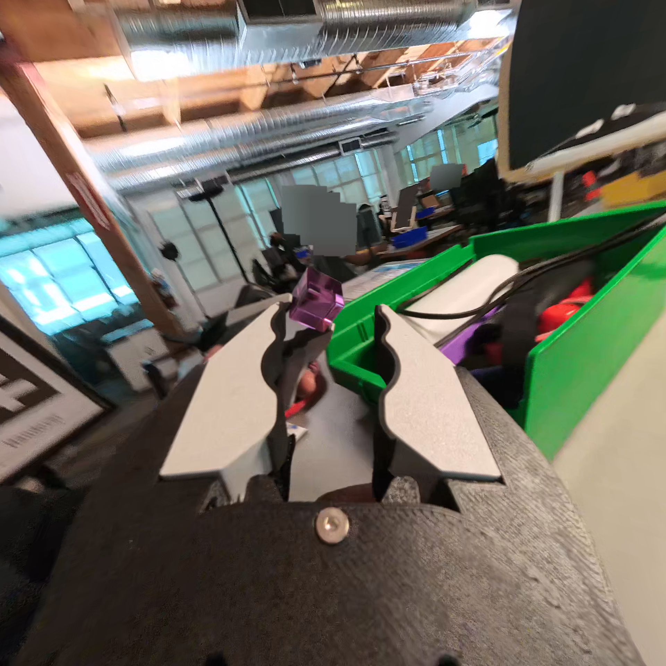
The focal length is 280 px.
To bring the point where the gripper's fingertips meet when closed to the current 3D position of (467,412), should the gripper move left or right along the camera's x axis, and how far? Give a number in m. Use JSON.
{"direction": "right", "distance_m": 0.040}

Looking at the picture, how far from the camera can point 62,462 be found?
248.8cm

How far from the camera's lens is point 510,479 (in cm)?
6.3

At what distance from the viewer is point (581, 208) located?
12.598ft

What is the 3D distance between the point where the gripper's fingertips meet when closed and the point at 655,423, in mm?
230

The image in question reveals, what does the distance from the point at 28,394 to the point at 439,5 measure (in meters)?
4.60

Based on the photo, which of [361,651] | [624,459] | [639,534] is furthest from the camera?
[624,459]

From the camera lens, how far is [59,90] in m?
3.08

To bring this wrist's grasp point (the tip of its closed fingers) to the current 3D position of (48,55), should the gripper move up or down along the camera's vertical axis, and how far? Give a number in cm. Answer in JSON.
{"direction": "up", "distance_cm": 210.9}

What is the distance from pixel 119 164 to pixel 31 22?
6.152ft

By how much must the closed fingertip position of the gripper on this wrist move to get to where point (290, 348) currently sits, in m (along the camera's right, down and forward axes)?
(-0.031, 0.027, 0.065)

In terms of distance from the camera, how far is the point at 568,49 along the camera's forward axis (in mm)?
423

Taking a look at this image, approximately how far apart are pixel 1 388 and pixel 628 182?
250.9 cm

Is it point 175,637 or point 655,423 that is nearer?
point 175,637

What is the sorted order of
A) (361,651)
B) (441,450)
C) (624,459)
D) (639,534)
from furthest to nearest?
(624,459) > (639,534) > (441,450) > (361,651)

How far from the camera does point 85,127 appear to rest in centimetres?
389.2

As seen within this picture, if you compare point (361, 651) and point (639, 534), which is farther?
point (639, 534)

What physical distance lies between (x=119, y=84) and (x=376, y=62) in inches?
149.82

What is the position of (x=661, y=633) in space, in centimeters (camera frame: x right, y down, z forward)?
(13.0, 11.9, 11.1)

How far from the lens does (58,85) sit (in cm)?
300.8

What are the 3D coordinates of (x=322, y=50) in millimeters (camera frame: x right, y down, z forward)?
(-101, -2705, 2675)

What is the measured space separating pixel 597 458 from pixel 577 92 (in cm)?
54.2

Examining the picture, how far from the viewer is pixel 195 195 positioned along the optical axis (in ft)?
10.22

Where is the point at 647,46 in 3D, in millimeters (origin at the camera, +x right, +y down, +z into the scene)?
(396, -361, 352)

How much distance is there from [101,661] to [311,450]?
0.25 m

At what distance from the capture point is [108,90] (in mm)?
3328

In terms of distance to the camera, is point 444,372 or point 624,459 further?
point 624,459
